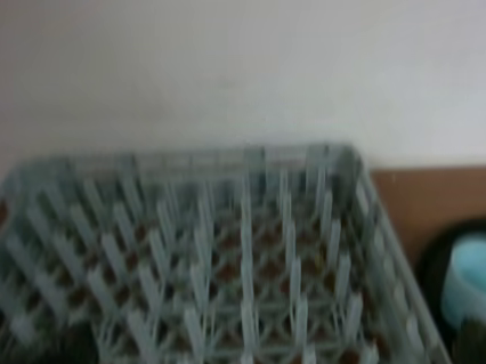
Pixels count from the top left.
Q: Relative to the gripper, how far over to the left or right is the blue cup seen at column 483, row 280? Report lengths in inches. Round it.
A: 9 to the right
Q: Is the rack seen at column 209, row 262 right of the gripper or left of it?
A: left
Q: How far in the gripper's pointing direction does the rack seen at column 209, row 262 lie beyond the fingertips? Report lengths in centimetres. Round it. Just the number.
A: 33
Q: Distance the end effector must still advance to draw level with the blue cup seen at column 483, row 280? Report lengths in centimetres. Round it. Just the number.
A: 27
